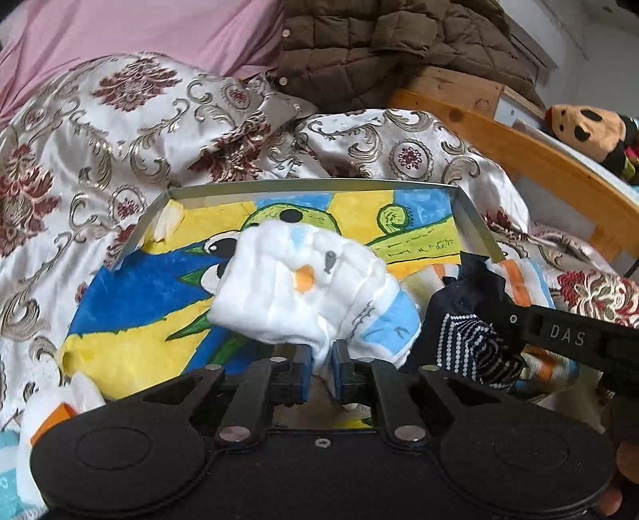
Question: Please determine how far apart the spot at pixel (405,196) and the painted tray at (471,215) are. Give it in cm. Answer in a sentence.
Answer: As the crow flies, the spot at pixel (405,196) to the painted tray at (471,215) is 8.0 cm.

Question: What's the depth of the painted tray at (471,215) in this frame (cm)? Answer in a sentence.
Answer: From where the picture was taken, the painted tray at (471,215) is about 29.6 cm away.

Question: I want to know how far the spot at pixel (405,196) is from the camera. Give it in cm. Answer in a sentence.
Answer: The camera sees the spot at pixel (405,196) at a depth of 33.1 cm.

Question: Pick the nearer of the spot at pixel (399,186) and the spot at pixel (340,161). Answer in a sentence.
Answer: Comparing the spot at pixel (399,186) with the spot at pixel (340,161), the nearer to the camera is the spot at pixel (399,186).

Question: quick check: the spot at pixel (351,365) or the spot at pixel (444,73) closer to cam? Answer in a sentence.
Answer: Looking at the spot at pixel (351,365) and the spot at pixel (444,73), the camera sits closer to the spot at pixel (351,365).

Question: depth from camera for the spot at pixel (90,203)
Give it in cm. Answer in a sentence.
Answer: From the lens, the spot at pixel (90,203) is about 32.6 cm away.

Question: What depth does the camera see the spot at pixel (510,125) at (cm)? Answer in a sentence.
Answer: The image puts the spot at pixel (510,125) at a depth of 40.9 cm.

